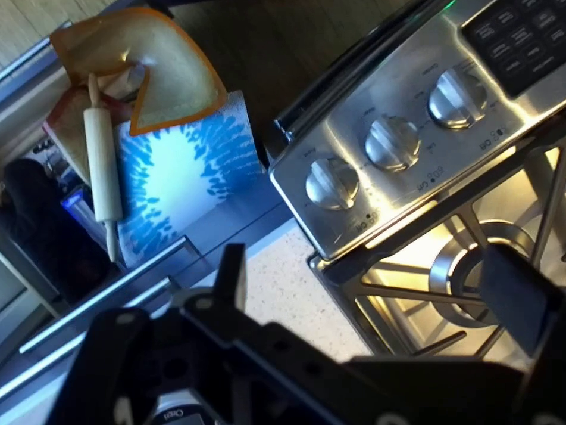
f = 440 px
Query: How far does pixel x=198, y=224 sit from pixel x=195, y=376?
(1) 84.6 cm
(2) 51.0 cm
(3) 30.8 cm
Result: 1
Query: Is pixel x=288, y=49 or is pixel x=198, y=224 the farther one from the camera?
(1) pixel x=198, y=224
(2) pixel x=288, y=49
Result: 2
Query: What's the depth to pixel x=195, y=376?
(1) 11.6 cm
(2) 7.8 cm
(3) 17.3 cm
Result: 1
